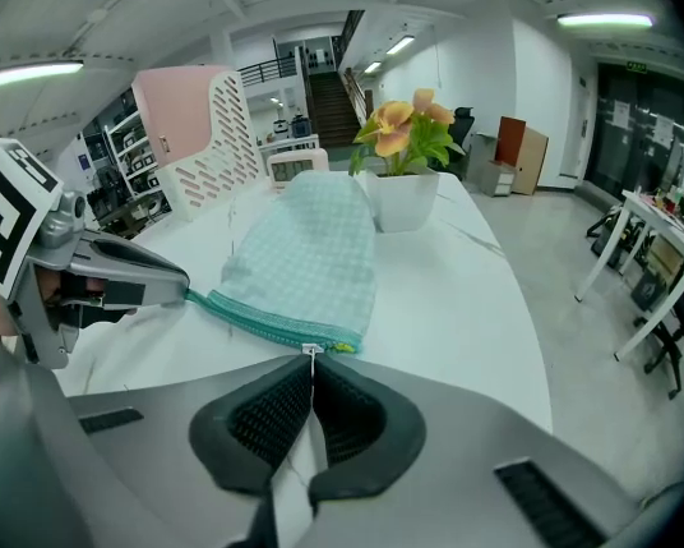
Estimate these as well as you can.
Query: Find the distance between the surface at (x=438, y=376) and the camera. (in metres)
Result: 0.105 metres
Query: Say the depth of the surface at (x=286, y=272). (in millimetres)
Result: 154 millimetres
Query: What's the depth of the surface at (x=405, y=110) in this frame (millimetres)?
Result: 139 millimetres
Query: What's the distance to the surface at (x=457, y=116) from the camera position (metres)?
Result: 2.051 metres
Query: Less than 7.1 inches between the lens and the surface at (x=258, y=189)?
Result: no
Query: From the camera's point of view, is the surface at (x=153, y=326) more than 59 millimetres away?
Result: yes
